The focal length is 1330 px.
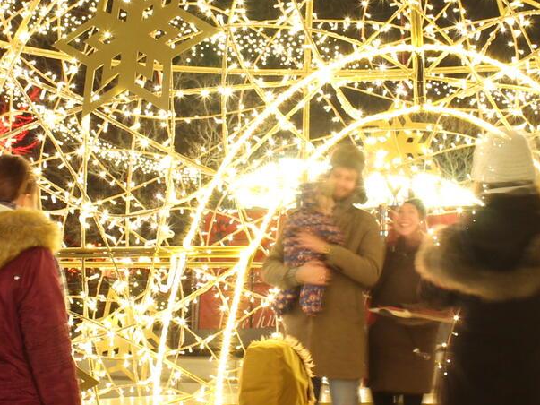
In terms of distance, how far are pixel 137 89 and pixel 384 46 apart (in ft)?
5.17

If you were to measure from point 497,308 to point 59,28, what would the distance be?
2.67 metres

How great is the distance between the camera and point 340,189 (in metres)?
5.80

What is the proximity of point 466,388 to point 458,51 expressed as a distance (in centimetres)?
220

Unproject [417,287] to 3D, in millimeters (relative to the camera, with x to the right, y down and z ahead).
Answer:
(721, 411, 6547)

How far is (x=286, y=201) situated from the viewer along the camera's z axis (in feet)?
25.5

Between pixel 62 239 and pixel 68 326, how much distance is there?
0.31 m

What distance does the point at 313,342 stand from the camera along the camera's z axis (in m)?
5.86

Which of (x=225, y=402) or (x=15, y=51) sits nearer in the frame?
(x=15, y=51)

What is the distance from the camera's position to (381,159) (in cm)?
749

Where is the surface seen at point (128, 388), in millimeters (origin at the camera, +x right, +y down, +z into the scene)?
(-1065, 1392, 10091)

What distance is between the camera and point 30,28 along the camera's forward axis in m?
6.71

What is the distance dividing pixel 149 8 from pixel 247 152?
7.88ft

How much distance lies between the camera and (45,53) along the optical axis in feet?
16.8

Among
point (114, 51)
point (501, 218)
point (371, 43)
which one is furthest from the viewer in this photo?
point (371, 43)

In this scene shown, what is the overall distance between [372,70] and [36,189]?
4.10 m

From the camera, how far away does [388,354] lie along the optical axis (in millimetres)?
6343

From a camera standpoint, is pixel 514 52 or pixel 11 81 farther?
pixel 514 52

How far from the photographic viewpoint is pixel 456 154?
25376 mm

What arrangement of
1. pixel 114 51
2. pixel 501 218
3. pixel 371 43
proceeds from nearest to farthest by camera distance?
pixel 501 218
pixel 114 51
pixel 371 43

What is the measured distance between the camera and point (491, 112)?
760cm

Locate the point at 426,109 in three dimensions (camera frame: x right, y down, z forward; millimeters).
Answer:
(634, -376, 5378)
